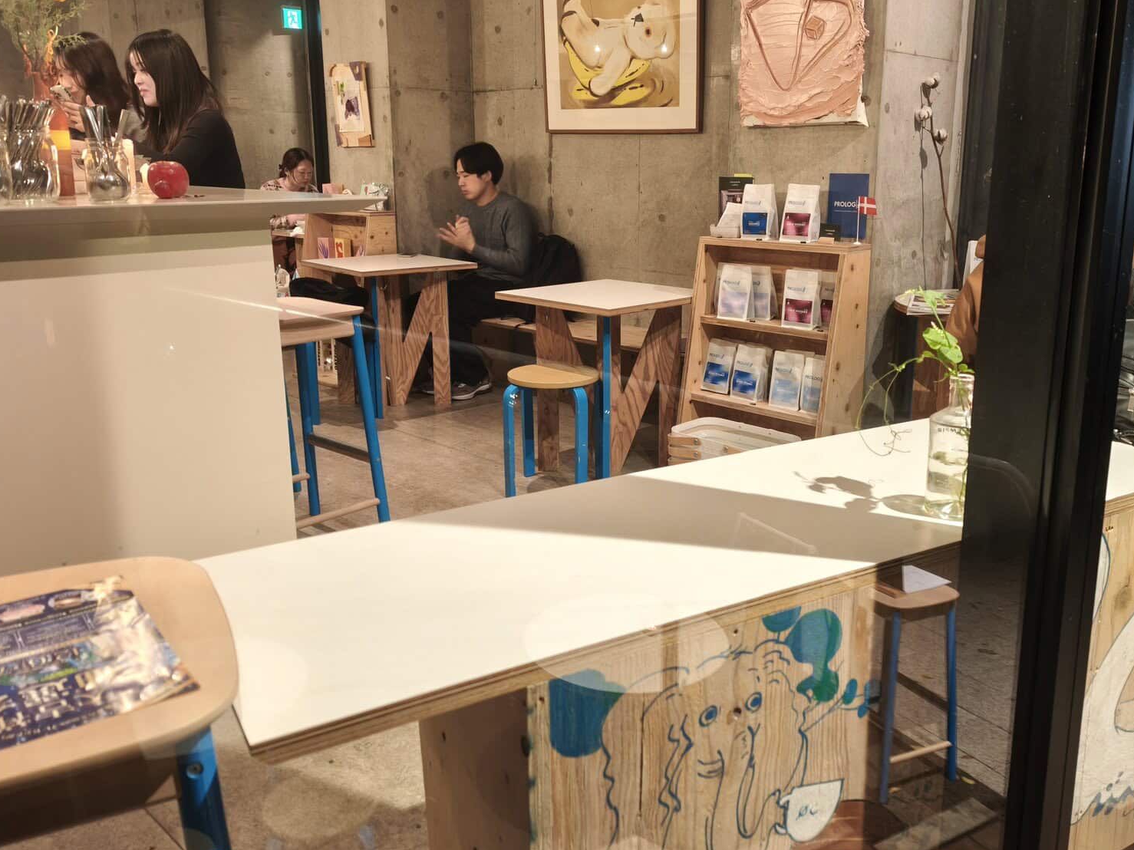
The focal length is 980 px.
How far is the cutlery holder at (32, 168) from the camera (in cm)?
189.0
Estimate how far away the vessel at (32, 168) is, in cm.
189.0
